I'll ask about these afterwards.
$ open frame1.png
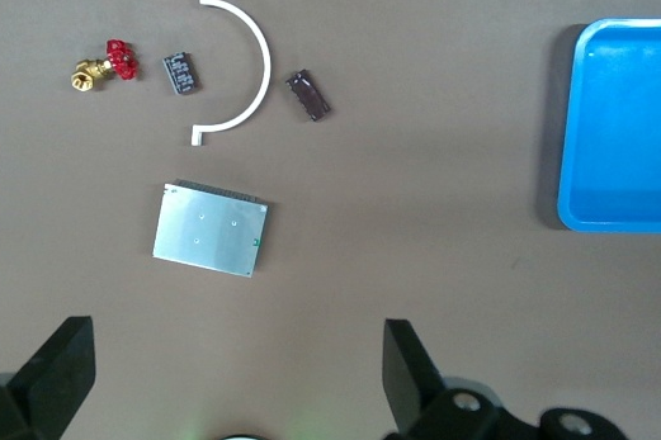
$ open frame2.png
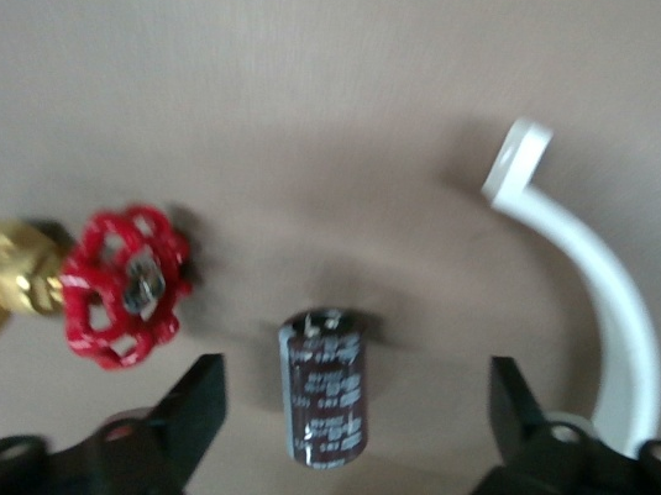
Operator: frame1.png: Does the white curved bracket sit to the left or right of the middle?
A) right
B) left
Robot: B
